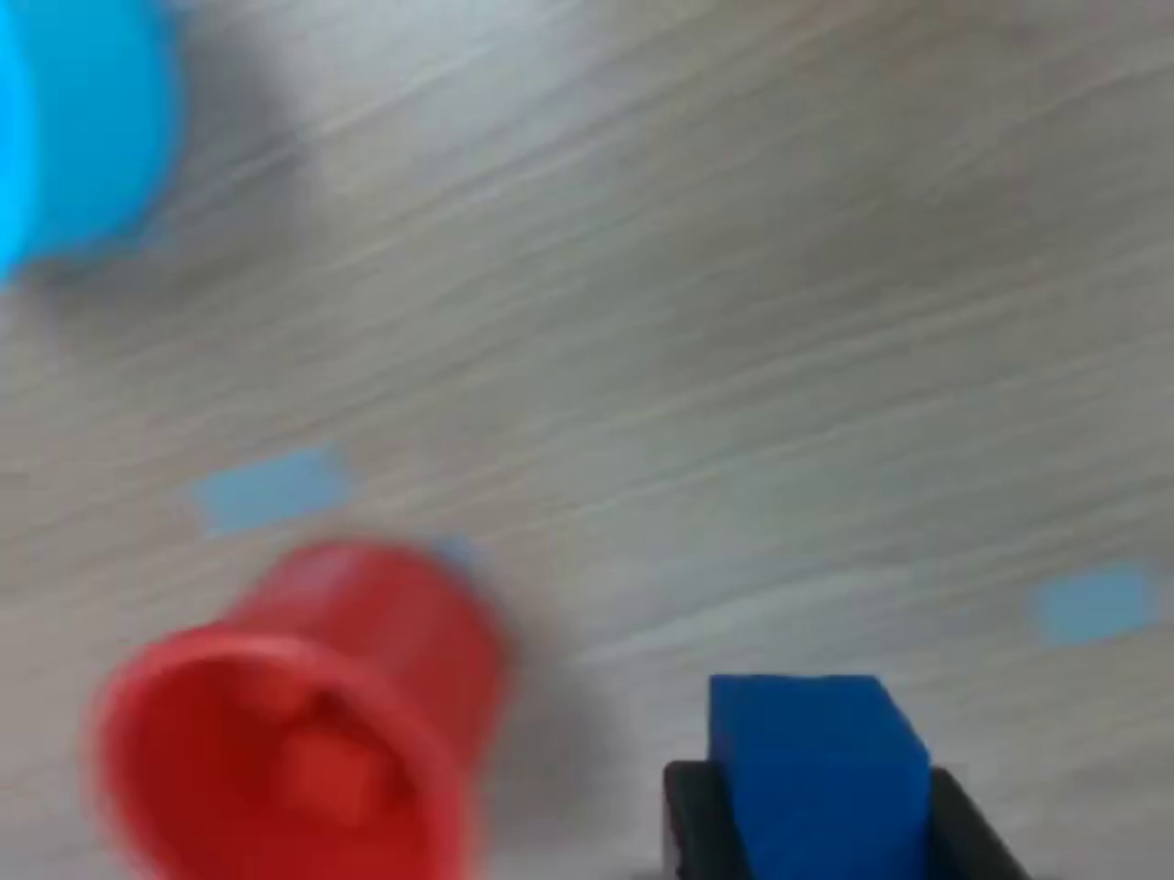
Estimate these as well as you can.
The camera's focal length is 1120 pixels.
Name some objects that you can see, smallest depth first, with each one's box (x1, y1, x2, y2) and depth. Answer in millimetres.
- light blue cup: [0, 0, 182, 280], 239 mm
- blue tape piece: [1036, 563, 1159, 645], 285 mm
- blue tape piece: [193, 447, 352, 535], 317 mm
- red cup: [95, 539, 506, 880], 318 mm

